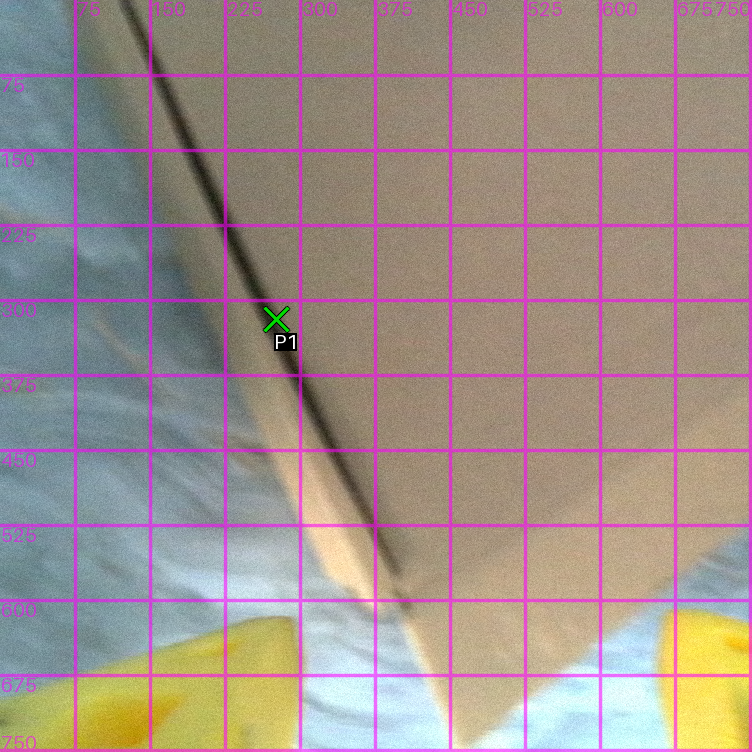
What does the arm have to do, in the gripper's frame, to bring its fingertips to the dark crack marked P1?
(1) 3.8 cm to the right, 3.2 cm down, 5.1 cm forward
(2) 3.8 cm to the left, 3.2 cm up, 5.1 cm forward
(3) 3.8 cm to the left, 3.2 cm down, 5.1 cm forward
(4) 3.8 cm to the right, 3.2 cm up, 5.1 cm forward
2

